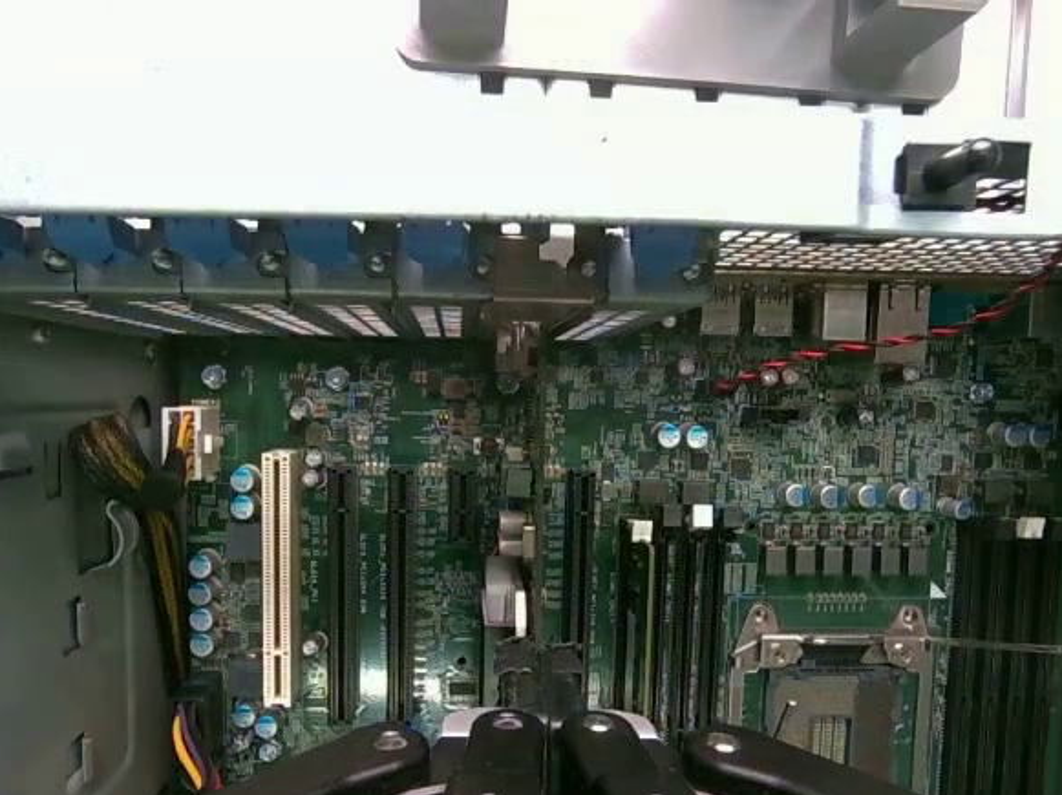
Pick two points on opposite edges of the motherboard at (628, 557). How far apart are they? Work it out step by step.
Actual size ≈ 31.2 cm
Opposite edges: (189, 531), (1057, 583)
Size in the image = √((1057 − 189)² + (583 − 531)²) = 870 px
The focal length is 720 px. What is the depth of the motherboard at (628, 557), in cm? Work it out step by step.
Distance = focal length × actual size ÷ size in the image = 720 × 31.2 ÷ 870 = 25.8 cm
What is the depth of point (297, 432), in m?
0.246
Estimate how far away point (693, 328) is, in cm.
24.7
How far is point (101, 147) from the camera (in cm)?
9.4
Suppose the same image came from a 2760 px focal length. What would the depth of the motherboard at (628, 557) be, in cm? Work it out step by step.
Distance = focal length × actual size ÷ size in the image = 2760 × 31.2 ÷ 870 = 99.0 cm
